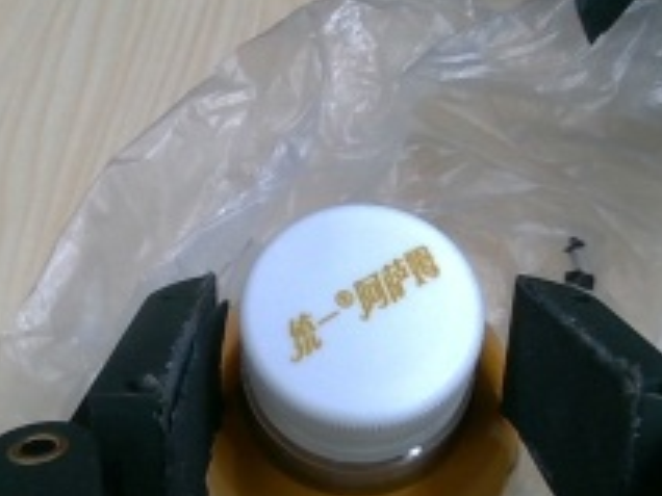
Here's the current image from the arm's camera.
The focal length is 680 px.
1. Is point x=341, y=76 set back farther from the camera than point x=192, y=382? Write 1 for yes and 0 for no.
1
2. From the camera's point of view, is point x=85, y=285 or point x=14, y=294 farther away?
point x=14, y=294
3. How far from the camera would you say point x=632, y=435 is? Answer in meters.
0.069
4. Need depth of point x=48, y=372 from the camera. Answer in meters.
0.198
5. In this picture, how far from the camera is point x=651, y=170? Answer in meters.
0.247
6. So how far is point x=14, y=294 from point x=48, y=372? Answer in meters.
0.084
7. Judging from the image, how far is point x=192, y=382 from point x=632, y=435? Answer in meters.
0.048
